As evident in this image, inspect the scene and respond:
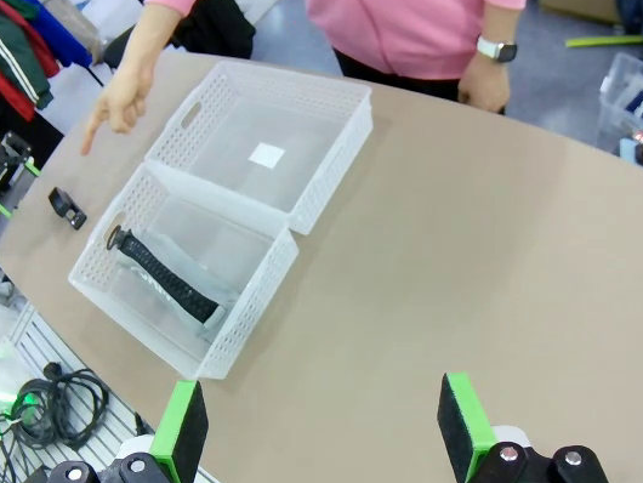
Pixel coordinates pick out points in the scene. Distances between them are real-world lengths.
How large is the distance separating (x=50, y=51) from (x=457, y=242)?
1.897 metres

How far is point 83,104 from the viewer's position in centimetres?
269.2

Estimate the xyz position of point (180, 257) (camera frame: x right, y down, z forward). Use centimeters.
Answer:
(-20.6, 2.3, 62.0)

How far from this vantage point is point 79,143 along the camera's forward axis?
84.9 centimetres

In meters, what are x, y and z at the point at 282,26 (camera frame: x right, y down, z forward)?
(-0.226, -1.260, 2.366)

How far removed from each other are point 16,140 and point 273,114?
1.538 ft

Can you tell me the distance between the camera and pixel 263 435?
0.478m

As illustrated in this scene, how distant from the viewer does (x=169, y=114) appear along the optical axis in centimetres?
78.4

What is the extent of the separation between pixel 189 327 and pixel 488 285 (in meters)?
0.384

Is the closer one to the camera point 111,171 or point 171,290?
point 171,290

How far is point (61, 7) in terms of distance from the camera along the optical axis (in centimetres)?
255.6

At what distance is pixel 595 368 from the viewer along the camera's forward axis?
1.318 ft

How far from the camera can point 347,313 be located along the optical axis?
20.30 inches

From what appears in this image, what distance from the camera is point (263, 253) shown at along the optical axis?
584mm

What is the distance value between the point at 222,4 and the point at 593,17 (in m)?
1.873

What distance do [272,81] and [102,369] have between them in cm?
51.1

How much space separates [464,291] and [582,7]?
6.769ft

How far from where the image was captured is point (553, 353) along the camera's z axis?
424 millimetres

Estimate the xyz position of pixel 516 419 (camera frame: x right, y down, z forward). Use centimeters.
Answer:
(20.6, 18.5, 40.7)

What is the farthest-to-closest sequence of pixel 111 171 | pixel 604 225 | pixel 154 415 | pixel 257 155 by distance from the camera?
1. pixel 111 171
2. pixel 257 155
3. pixel 154 415
4. pixel 604 225

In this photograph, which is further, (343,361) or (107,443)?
(107,443)

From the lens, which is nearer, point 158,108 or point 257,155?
point 257,155

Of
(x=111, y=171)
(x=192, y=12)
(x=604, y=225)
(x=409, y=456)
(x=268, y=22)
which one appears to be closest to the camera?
(x=409, y=456)
